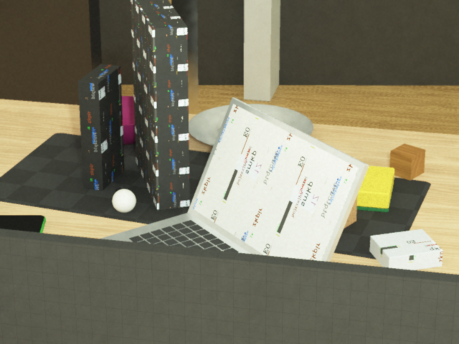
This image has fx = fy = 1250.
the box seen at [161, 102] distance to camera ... 1.93 m
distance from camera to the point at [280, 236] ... 1.80 m
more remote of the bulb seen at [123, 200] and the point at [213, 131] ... The point at [213, 131]
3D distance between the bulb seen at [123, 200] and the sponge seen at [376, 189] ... 0.40 m
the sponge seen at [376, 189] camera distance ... 2.00 m
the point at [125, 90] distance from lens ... 4.76 m
